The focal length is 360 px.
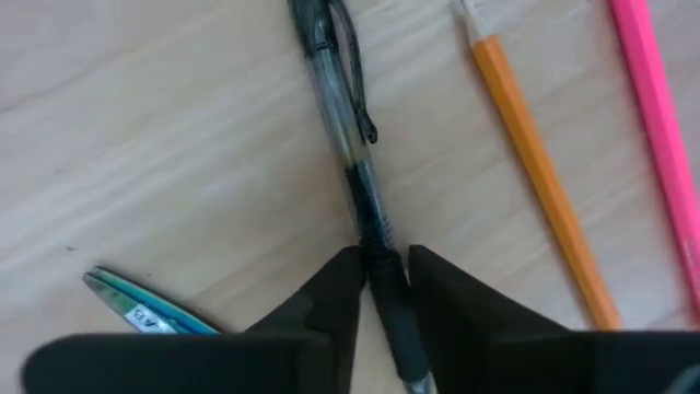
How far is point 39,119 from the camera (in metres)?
0.084

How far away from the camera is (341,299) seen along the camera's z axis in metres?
0.071

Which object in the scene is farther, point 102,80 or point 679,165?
point 679,165

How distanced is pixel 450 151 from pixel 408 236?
2.6cm

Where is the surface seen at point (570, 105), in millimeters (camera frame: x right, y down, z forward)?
(62, -27, 100)

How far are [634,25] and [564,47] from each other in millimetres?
21

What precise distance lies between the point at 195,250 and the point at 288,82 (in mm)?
50

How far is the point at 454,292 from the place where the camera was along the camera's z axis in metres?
0.073

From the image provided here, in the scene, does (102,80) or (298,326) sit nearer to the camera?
(298,326)

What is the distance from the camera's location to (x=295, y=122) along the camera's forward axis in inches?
3.59

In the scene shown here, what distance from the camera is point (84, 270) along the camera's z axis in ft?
0.296

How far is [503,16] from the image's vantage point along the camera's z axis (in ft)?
0.309

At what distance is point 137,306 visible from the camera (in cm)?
9.0

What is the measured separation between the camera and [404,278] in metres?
0.099

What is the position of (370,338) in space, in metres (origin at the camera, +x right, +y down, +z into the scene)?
(0.005, 0.040, 0.101)

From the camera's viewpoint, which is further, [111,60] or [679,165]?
[679,165]

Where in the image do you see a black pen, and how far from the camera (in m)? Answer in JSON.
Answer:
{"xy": [345, 142], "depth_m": 0.088}

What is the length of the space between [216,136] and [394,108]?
46 mm
